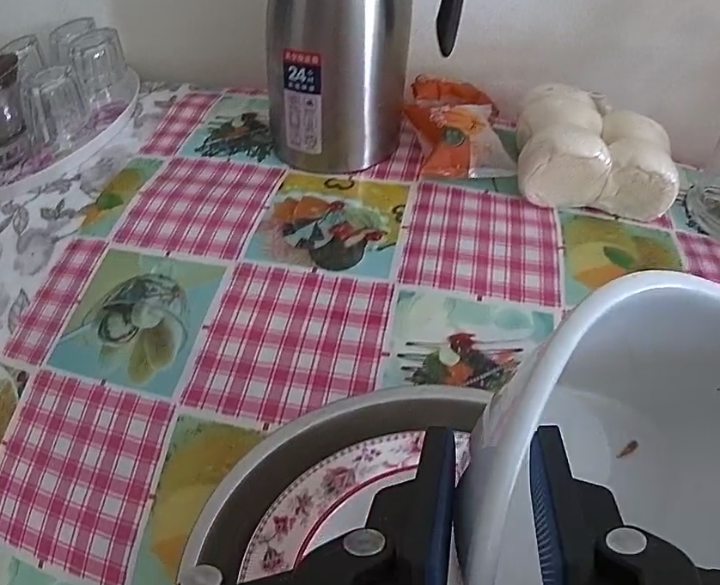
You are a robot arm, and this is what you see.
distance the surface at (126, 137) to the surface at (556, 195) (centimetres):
45
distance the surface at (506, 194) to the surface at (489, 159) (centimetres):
4
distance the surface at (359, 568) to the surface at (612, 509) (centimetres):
4
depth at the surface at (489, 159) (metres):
0.45
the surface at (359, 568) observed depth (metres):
0.07
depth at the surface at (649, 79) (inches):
19
